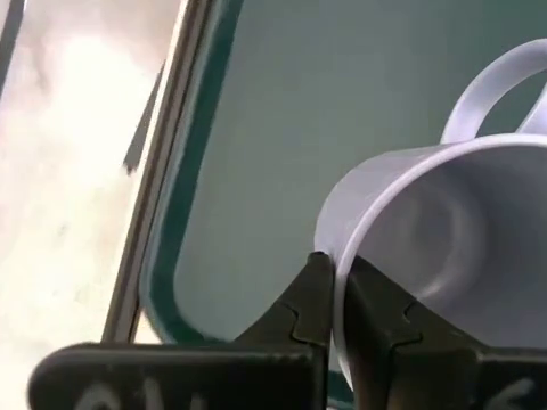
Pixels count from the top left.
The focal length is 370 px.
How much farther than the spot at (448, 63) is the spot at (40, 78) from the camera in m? About 1.115 metres
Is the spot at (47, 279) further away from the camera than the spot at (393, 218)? Yes
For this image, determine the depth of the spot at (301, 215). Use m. About 0.311 metres
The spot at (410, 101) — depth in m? About 0.307 metres
